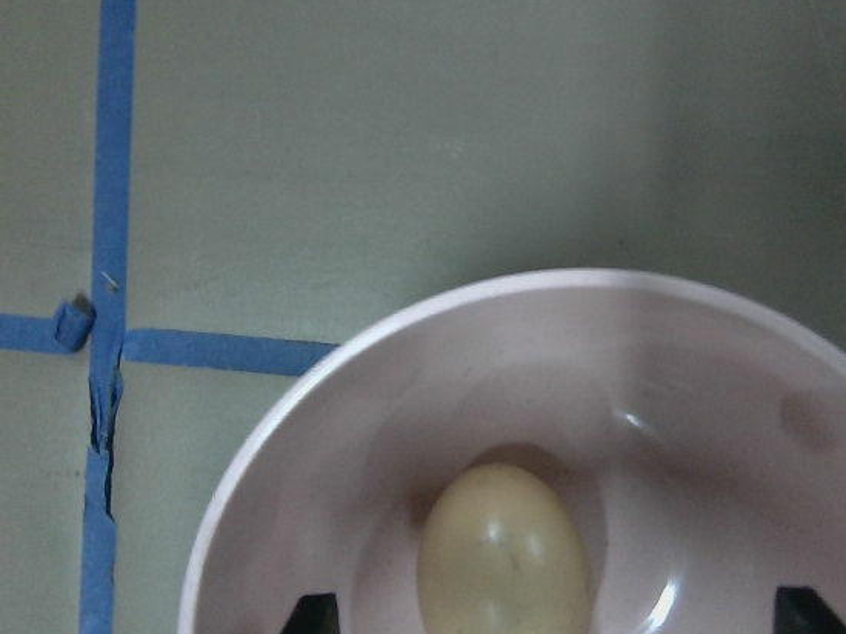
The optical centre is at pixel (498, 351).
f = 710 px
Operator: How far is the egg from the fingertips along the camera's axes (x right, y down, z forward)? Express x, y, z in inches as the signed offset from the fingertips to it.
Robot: (-0.4, -0.3, 0.0)
